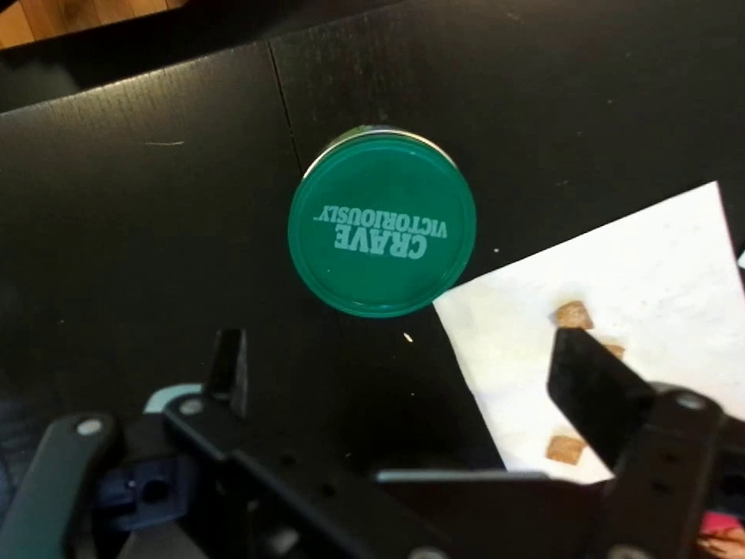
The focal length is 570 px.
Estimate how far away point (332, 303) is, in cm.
28.1
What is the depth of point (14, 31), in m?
1.057
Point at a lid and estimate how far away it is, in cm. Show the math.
Pixel: (381, 224)
Edges: (340, 310), (425, 139)
Span in pixels = √((425 - 340)² + (310 - 139)²) = 191 px
True span ≈ 9.0 cm
Distance = focal length × true span / span in pixels = 570 × 9.0 / 191 = 26.9 cm
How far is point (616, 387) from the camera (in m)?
0.128
